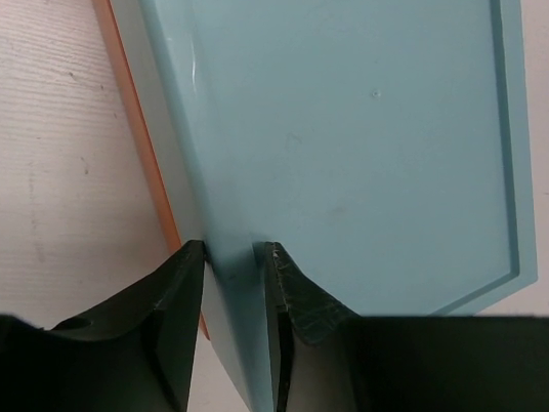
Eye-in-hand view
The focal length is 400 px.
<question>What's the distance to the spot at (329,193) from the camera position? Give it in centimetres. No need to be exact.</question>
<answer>16 centimetres or so.</answer>
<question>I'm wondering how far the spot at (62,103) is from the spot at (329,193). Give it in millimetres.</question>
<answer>Best guess: 181 millimetres.</answer>
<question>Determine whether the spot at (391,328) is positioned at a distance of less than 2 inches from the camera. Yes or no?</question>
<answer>yes</answer>
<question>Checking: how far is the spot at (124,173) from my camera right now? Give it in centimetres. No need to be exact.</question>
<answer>Depth: 26 centimetres.</answer>
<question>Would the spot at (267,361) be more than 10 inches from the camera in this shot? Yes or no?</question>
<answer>no</answer>
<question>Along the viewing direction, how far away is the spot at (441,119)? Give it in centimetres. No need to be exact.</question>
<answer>Around 18 centimetres.</answer>
